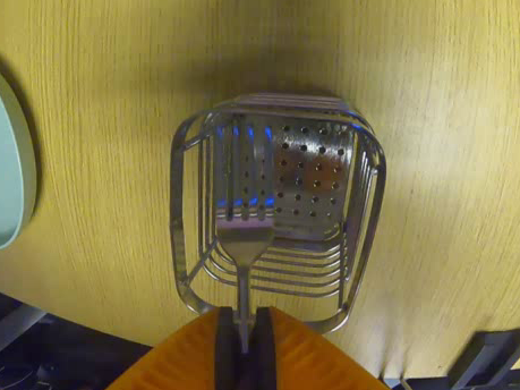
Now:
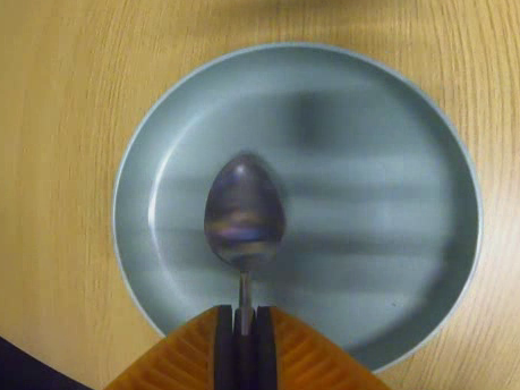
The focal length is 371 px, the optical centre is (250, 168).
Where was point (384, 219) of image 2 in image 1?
[6, 146]
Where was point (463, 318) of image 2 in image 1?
[64, 211]
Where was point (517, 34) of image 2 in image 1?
[79, 2]
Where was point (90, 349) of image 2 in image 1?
out of view
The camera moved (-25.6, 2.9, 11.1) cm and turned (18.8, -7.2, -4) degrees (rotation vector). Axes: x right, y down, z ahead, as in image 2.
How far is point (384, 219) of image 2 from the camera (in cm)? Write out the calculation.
Match in image 1: (6, 146)
Lens distortion: too large to triangulate
Depth ~ 19.1 cm
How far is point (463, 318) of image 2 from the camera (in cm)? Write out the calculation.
Match in image 1: (64, 211)
Lens distortion: too large to triangulate
Depth ~ 17.4 cm
